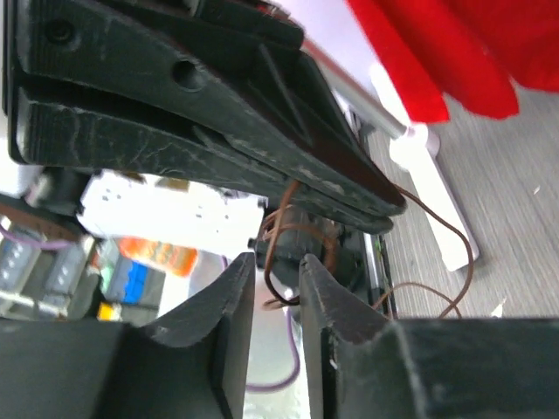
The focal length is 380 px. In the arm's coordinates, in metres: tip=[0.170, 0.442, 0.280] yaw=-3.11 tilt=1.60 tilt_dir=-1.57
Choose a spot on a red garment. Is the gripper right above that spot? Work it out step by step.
Red garment: pixel (452, 45)
Going straight down, the gripper lands at: (521, 401)
Offset right in the picture ≈ 0.093 m (as if seen from straight overhead; perspective puts the point's pixel left of the landing spot)
Offset up in the picture ≈ 0.183 m
Picture right, in the arm's axes = (cos(yaw), sin(yaw)) = (cos(-3.11), sin(-3.11)) = (-1.000, -0.032)
Picture up, in the arm's axes = (-sin(yaw), cos(yaw)) = (0.032, -1.000)
Move = offset right × picture right + offset up × picture up = 0.093 × (-1.000, -0.032) + 0.183 × (0.032, -1.000) = (-0.087, -0.186) m
New position = tip + move = (0.170, 0.442) + (-0.087, -0.186) = (0.083, 0.256) m
Length of the move = √((-0.087)² + (-0.186)²) = 0.205 m
Lined up (within 0.02 m)? 0.205 ≥ 0.02, so no
